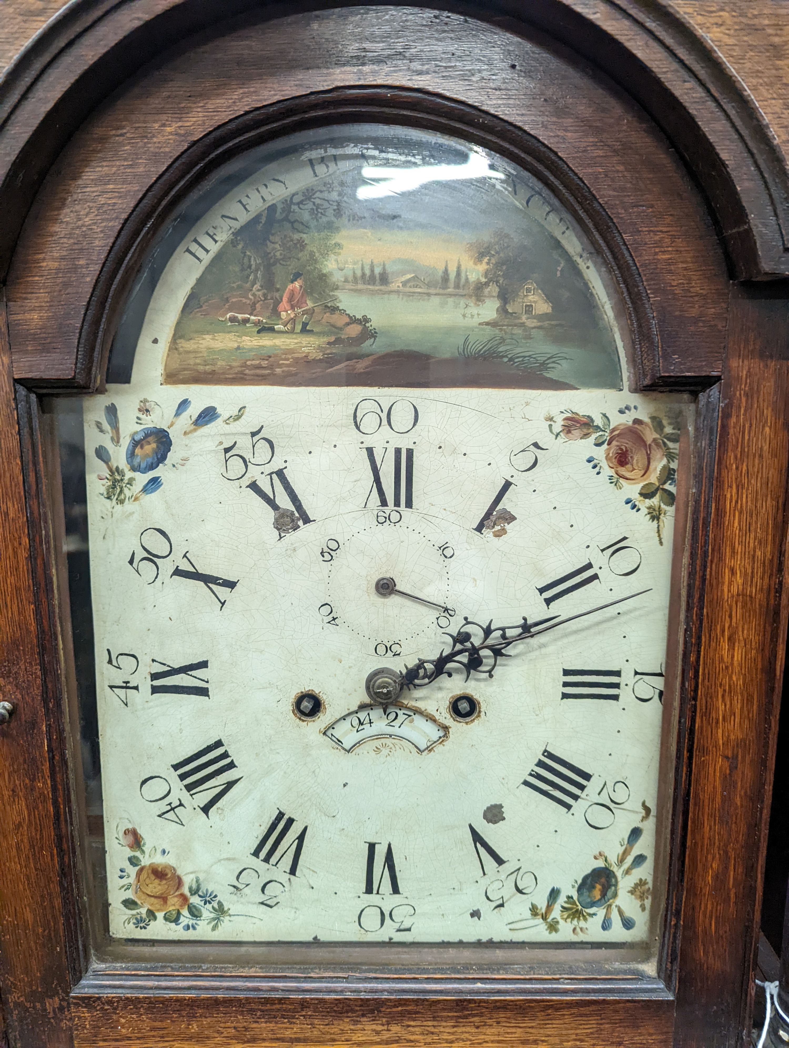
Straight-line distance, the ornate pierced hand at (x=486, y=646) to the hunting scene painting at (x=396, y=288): 21 centimetres.
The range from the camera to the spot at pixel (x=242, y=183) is 50 centimetres.
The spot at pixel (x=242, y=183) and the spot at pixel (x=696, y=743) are 41 centimetres apart.
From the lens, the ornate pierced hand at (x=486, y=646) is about 53 centimetres away.
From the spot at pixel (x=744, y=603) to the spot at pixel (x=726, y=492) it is 6 centimetres.
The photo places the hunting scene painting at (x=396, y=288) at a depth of 50 centimetres.
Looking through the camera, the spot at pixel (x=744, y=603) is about 50 centimetres away.
